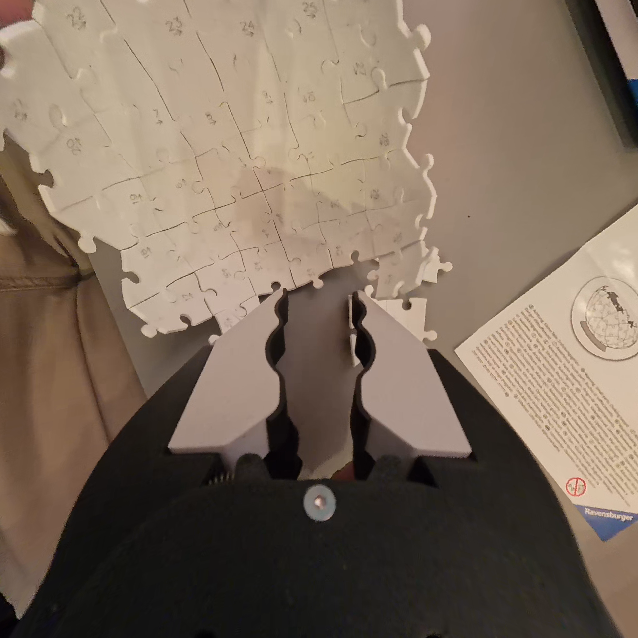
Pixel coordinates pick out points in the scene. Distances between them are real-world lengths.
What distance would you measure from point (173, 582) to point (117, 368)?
185 mm

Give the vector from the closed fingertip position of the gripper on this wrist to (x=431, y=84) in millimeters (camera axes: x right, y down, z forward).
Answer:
(68, -129, 11)

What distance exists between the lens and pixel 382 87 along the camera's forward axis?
9.1 centimetres

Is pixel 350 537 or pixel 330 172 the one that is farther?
pixel 330 172

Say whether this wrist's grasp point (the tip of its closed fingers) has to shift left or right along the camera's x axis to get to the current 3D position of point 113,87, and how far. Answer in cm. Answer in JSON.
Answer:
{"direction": "left", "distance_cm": 6.7}

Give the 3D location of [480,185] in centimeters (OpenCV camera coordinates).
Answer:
(9.9, -8.2, 16.4)

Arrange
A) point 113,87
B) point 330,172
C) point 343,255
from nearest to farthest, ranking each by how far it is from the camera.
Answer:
point 113,87, point 330,172, point 343,255

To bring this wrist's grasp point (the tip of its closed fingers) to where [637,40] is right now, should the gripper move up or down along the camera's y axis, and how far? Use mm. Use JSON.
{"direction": "up", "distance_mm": 138}

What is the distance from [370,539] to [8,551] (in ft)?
0.765

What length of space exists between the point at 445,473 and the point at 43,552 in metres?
0.234

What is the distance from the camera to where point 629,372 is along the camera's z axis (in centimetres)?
16.4

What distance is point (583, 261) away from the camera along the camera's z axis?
0.165 m

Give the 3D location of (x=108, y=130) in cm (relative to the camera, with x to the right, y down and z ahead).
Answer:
(-7.2, -6.4, 9.1)

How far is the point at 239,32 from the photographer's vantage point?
0.292ft

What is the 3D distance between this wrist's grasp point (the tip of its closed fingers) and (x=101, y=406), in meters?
0.164

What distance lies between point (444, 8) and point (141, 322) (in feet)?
0.866

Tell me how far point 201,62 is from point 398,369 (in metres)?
0.125

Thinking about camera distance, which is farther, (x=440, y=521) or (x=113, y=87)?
(x=113, y=87)

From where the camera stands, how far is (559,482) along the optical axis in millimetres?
163

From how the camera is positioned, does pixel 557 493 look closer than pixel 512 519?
No

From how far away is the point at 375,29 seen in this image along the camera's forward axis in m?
0.082

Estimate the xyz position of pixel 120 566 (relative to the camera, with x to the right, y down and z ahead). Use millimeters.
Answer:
(-31, 39, 42)

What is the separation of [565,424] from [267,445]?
0.191 m

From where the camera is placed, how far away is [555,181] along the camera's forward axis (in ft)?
0.545

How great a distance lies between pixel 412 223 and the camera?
0.364ft

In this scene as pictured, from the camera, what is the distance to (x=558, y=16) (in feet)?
0.548

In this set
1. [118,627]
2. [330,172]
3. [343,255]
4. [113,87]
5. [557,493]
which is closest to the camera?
[118,627]
